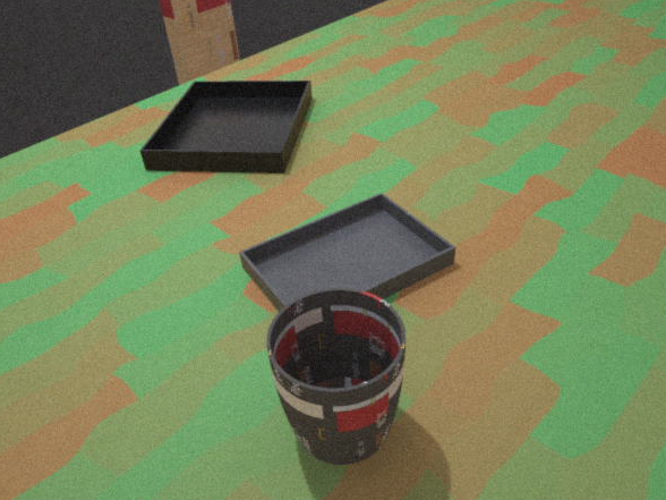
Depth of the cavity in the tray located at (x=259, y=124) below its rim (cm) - 1.6 cm
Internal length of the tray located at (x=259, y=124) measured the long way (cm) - 13.3 cm
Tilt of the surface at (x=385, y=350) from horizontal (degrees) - 86°
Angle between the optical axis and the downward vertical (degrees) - 51°
